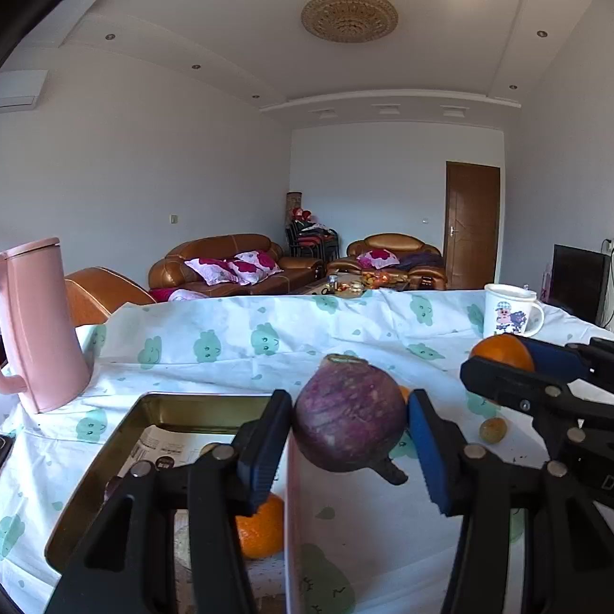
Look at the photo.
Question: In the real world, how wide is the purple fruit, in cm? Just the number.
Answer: 4.4

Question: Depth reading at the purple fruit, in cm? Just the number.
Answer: 10.1

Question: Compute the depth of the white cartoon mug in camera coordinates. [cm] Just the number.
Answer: 42.4

